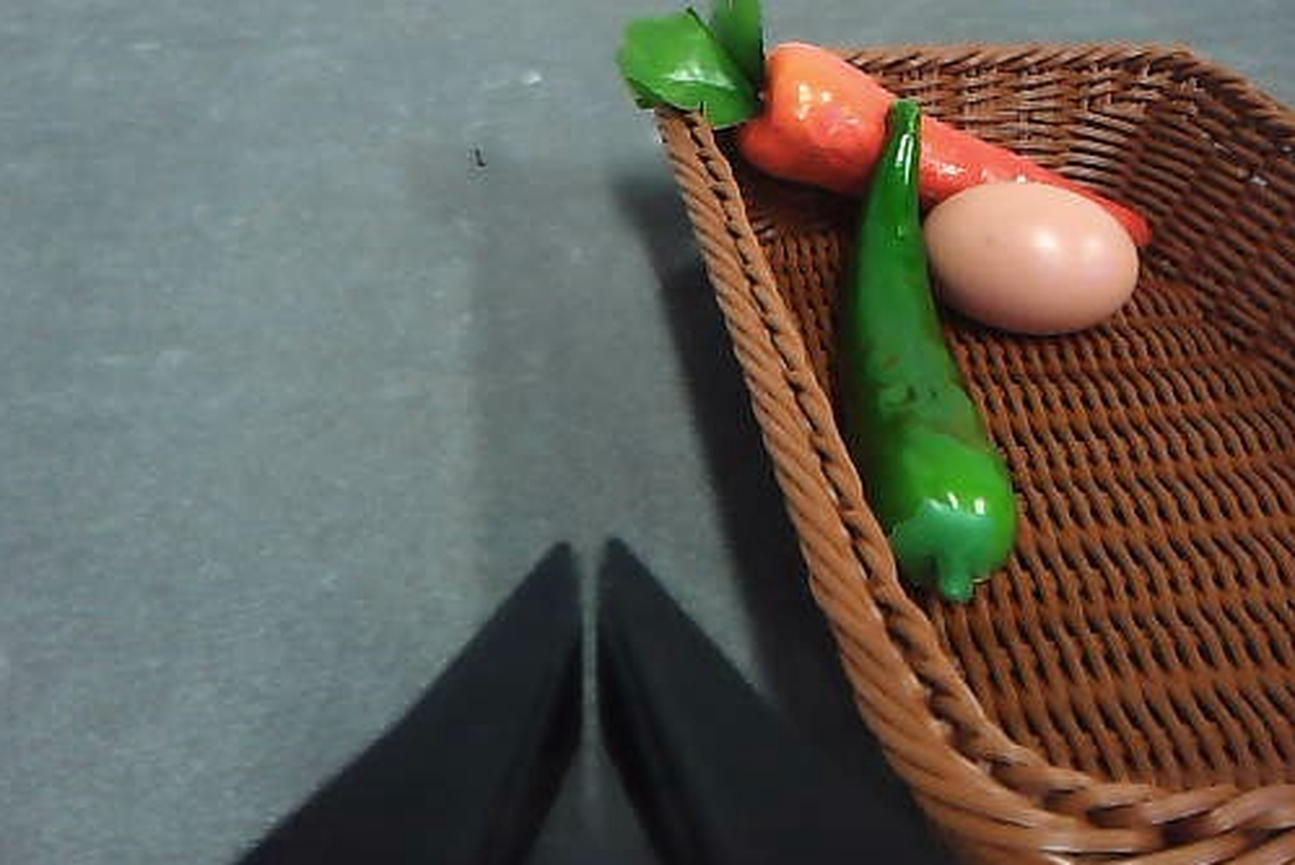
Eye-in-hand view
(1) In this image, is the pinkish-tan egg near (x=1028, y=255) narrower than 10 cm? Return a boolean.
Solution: true
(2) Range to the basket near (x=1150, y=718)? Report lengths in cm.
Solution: roughly 24.5 cm
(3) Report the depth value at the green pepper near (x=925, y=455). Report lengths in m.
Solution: roughly 0.261 m
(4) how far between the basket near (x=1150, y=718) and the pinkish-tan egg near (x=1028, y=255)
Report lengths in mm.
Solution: roughly 131 mm
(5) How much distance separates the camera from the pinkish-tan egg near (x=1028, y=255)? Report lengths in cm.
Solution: roughly 33.2 cm
